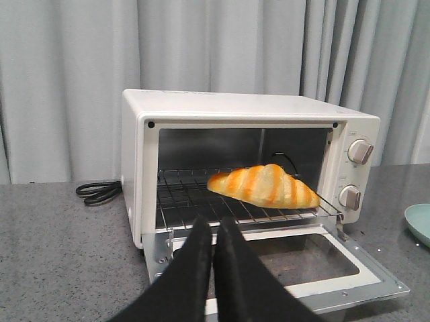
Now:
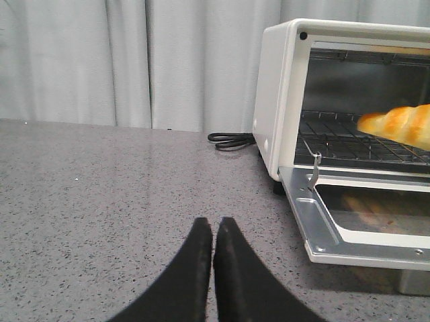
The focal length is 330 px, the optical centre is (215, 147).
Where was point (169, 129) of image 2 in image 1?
[32, 182]
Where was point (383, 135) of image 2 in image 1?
[226, 194]
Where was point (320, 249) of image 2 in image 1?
out of view
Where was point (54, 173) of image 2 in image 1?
out of view
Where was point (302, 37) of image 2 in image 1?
[150, 126]
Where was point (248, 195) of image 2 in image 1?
[116, 264]
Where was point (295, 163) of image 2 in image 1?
[156, 227]
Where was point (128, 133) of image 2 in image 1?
out of view
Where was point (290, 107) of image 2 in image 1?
[146, 184]
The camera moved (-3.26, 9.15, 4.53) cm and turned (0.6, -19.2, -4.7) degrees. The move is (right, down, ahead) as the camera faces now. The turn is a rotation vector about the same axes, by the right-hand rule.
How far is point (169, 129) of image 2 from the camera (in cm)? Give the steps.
In image 1: (32, 182)
Lens distortion: small
Corrected for the turn = (32, 182) rotated by (-0.6, 19.2, 4.7) degrees = (156, 172)
Disparity in y = 172 − 129 = 43 px
Pixels from centre = 172 − 147 = 25 px
Depth = (focal length × move down − pixels from centre × move ahead) ÷ disparity = (330 × 9.15 − 25 × 4.53) ÷ 43 = (3019.5 − 113.25) ÷ 43 = 2906.25 ÷ 43 = 67.6 cm
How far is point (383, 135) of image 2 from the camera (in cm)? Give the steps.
In image 1: (226, 194)
Lens distortion: small
Corrected for the turn = (226, 194) rotated by (-0.6, 19.2, 4.7) degrees = (338, 207)
Disparity in y = 207 − 135 = 72 px
Pixels from centre = 207 − 147 = 60 px
Depth = (focal length × move down − pixels from centre × move ahead) ÷ disparity = (330 × 9.15 − 60 × 4.53) ÷ 72 = (3019.5 − 271.8) ÷ 72 = 2747.7 ÷ 72 = 38.2 cm
